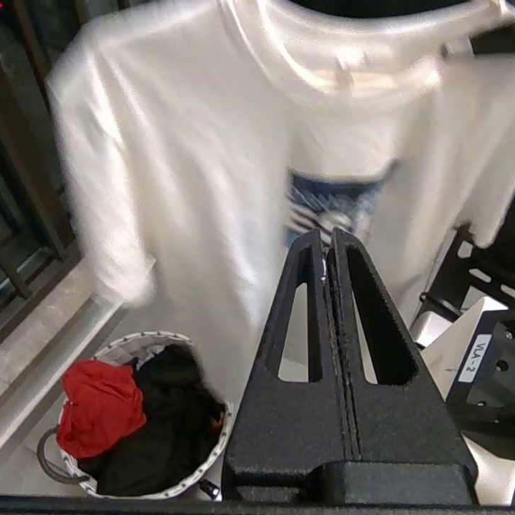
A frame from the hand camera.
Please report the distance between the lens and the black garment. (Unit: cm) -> 100.4
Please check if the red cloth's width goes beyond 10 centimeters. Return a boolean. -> True
